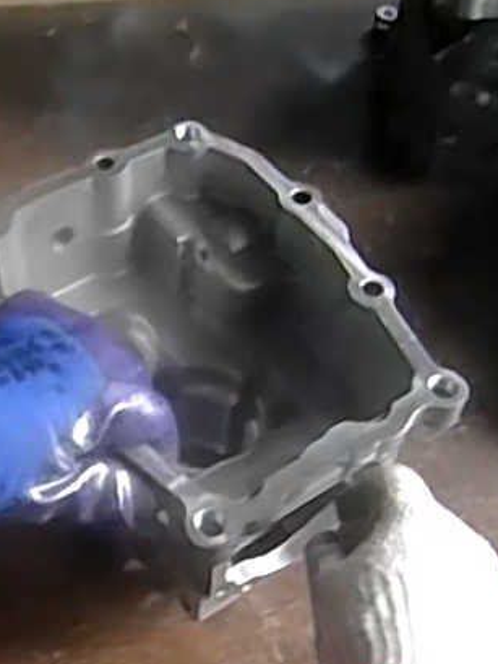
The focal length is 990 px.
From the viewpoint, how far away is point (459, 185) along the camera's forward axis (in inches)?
34.30

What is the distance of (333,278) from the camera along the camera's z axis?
54.9 cm

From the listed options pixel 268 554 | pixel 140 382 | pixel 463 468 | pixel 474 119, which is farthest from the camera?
pixel 474 119

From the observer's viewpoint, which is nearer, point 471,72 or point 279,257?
point 279,257

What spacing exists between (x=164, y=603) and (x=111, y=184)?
0.255 m

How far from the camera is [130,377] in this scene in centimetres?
43.7

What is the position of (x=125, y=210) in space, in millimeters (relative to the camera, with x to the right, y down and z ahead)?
(-72, -71, 576)

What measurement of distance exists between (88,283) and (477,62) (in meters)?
0.407

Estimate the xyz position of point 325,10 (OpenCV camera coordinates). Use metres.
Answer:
(0.075, -0.320, 1.016)

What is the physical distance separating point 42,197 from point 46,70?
417 mm

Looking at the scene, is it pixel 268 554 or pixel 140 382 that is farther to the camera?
pixel 268 554

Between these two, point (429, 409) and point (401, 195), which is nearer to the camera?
point (429, 409)

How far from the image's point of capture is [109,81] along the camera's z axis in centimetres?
91.6

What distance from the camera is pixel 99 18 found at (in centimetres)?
96.3

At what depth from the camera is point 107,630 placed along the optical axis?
23.04 inches

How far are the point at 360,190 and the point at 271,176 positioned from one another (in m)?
0.311

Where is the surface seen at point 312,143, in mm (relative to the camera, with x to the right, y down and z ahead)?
(54, -164, 884)

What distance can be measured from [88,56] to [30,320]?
547 mm

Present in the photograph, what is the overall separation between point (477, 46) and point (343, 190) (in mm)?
154

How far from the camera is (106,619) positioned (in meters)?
0.590

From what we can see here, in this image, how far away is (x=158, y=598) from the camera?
23.61 inches

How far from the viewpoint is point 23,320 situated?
1.462ft

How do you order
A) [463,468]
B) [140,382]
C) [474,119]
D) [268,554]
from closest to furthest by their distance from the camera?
[140,382] < [268,554] < [463,468] < [474,119]
